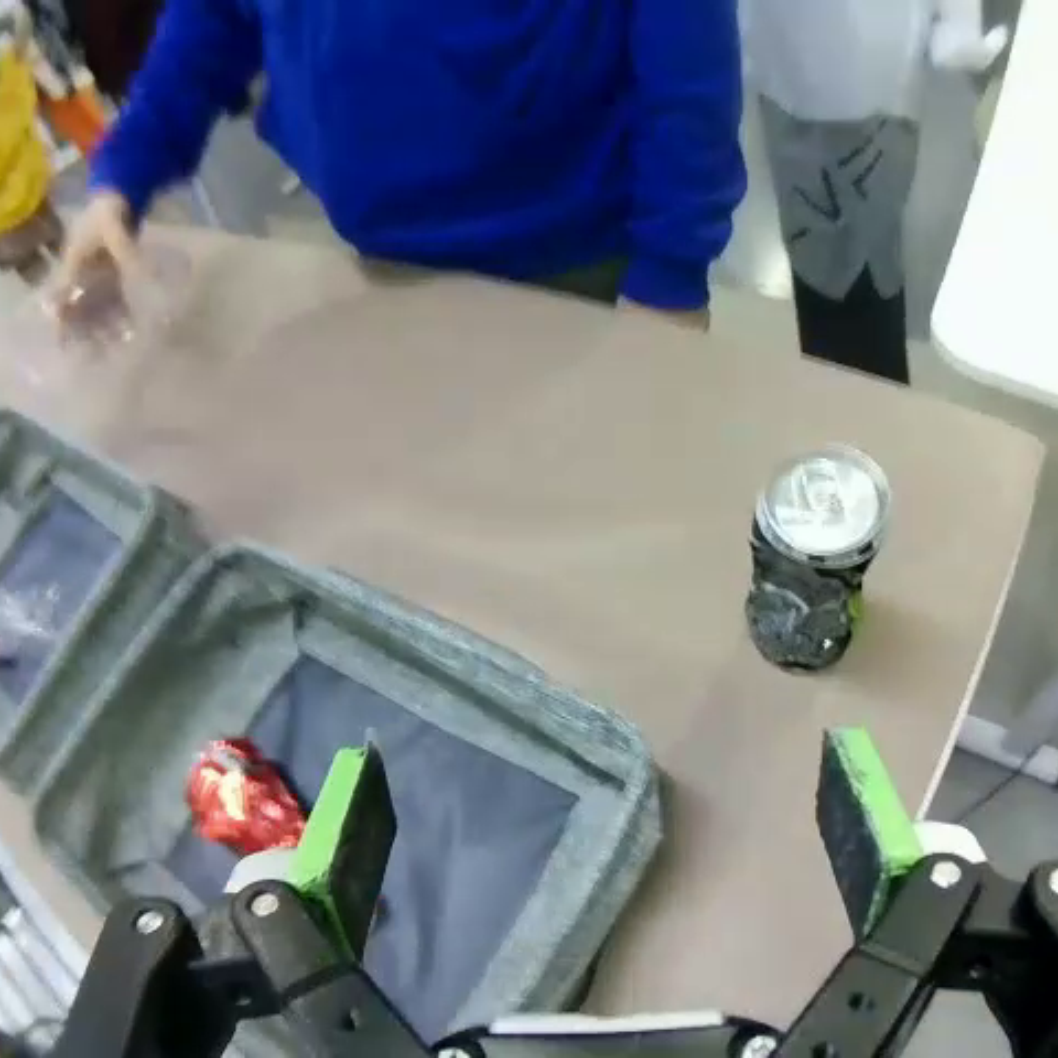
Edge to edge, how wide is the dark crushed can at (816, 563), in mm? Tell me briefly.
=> In reality, the dark crushed can at (816, 563) is 50 millimetres wide.
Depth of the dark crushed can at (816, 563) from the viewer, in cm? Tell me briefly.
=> The camera is separated from the dark crushed can at (816, 563) by 31.2 centimetres.
